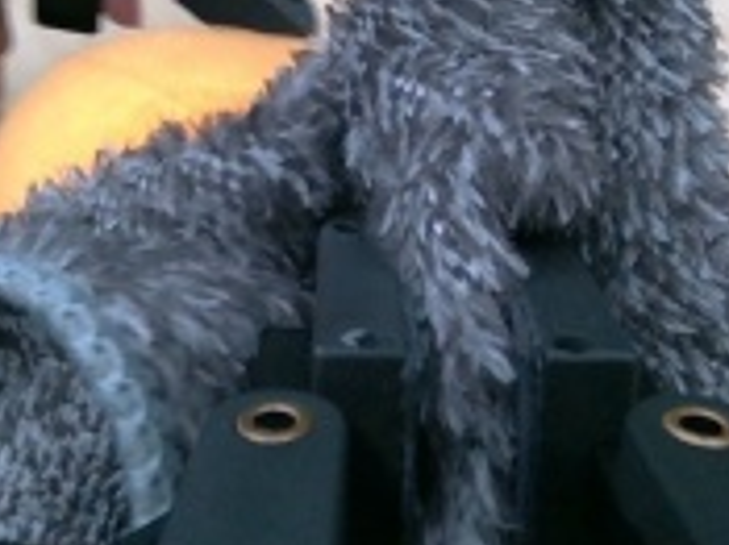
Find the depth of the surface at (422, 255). 8.4 cm.
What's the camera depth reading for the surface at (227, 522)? 5.9 cm.
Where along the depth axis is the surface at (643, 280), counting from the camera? 9.6 cm.
